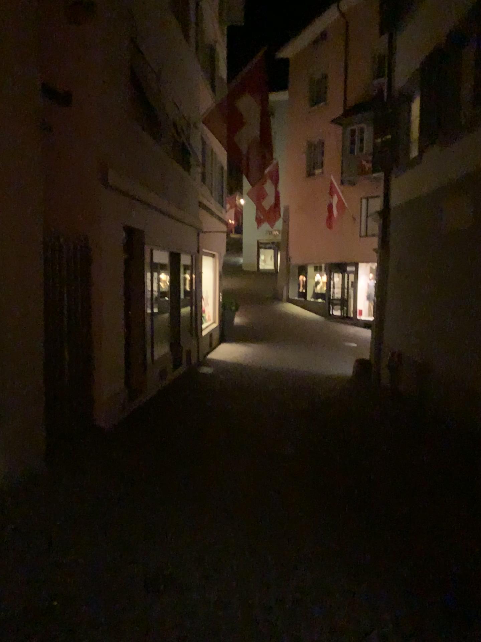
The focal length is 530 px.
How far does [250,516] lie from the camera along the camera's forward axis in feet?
12.4

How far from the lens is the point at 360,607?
274 cm

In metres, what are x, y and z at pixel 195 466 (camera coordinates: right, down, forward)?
(-0.40, 1.37, 4.77)

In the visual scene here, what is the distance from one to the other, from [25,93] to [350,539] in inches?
163

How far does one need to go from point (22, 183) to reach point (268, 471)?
10.5 feet

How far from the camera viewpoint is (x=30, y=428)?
4512mm

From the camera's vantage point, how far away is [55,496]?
13.0 feet

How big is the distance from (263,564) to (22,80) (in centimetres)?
397

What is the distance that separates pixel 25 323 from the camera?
4426mm

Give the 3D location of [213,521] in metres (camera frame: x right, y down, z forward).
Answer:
(-0.18, 1.44, 3.68)

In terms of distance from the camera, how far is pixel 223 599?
2.77m

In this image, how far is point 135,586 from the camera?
2.87 m

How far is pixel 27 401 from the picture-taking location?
14.7 ft

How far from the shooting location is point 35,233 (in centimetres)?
445

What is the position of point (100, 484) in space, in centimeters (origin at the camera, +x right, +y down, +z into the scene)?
(-111, 135, 423)
